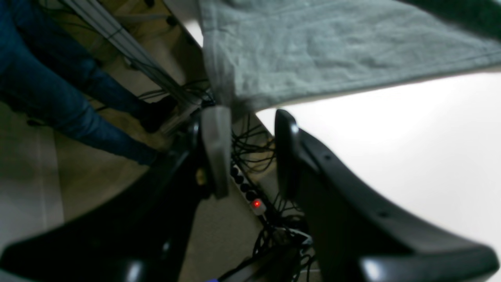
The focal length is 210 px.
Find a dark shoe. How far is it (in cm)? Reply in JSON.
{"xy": [162, 107], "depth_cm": 113.5}
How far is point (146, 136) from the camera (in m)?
1.18
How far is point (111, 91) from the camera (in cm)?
95.0
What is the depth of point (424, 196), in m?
0.15
